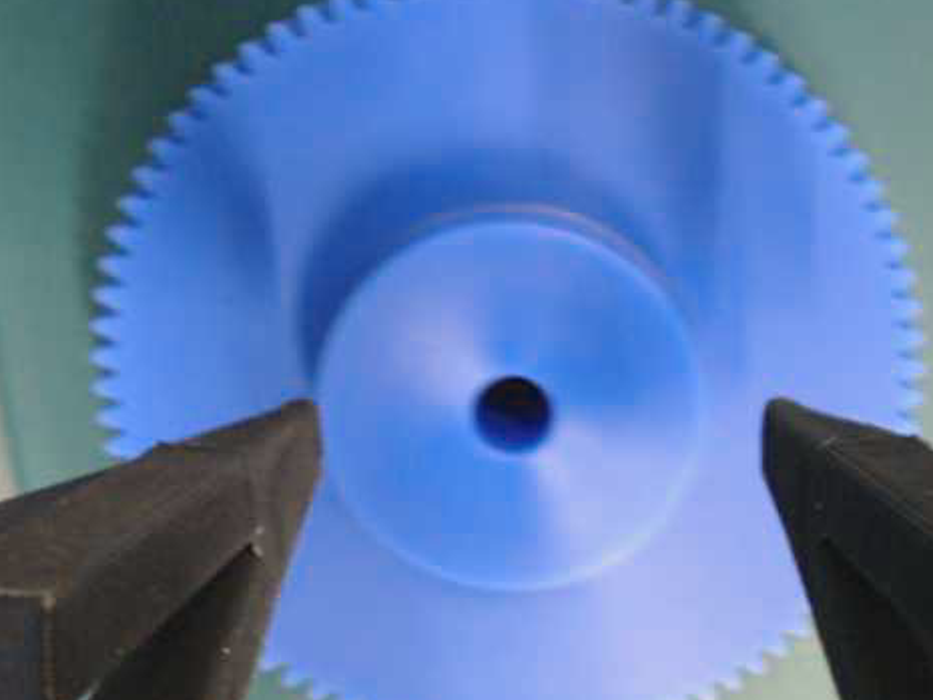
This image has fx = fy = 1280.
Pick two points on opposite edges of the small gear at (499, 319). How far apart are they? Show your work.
True size ~ 12.6 cm
Edge pixels: (281, 25), (758, 670)
Apparent size = sqrt((758 - 281)**2 + (670 - 25)**2) = 802 px
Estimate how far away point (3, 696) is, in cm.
9.0
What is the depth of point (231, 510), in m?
0.135
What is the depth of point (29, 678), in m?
0.094
